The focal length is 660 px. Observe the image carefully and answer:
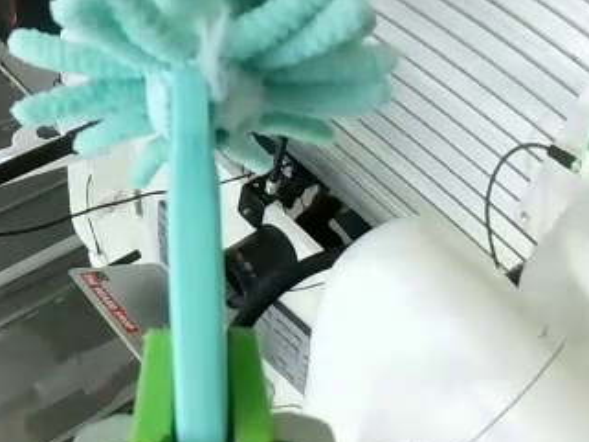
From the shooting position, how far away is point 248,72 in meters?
0.146

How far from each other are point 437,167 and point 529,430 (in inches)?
19.71

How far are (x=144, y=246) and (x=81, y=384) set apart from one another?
5.659 ft

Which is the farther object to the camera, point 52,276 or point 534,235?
point 52,276

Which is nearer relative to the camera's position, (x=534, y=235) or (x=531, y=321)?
(x=531, y=321)

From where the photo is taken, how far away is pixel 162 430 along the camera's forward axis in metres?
0.112

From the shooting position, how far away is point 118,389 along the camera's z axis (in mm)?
2727

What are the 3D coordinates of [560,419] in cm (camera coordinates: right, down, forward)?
(13.7, 9.8, 30.6)

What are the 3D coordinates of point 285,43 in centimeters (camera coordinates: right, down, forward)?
(-0.1, -3.9, 14.4)

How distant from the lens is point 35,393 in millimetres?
2591

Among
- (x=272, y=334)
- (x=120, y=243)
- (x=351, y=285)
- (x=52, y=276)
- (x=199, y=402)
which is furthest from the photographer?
(x=52, y=276)

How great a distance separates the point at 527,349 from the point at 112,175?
37.25 inches

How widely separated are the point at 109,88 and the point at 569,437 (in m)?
0.278

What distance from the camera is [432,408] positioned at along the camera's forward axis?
1.061 feet

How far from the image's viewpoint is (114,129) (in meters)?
0.152

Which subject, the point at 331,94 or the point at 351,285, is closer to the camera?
the point at 331,94

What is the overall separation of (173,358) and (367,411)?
0.795 feet

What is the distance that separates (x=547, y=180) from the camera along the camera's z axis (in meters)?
0.638

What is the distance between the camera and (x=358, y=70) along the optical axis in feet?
0.504

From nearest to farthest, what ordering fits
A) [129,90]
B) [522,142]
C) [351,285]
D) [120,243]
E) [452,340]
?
[129,90] → [452,340] → [351,285] → [522,142] → [120,243]

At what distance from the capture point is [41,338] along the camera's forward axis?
2764mm

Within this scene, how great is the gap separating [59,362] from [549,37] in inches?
102.58

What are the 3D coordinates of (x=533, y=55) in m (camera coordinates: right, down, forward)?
(0.243, -0.162, 0.622)
